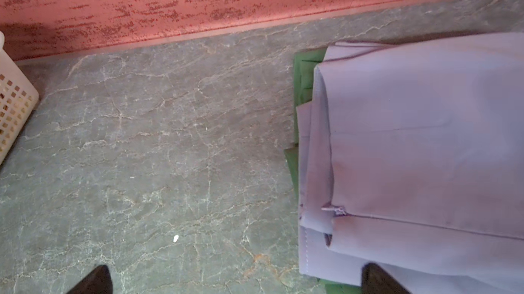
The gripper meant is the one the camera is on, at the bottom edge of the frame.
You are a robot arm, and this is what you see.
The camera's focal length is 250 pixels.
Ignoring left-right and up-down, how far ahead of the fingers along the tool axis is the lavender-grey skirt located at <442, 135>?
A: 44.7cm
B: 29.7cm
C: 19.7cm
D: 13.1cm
D
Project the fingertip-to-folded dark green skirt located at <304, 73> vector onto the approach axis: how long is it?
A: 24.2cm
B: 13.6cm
A
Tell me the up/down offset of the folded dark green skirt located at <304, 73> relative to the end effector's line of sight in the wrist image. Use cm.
up 1.7cm
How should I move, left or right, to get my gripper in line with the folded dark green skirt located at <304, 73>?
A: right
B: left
A
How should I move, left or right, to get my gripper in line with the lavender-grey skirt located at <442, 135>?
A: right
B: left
A
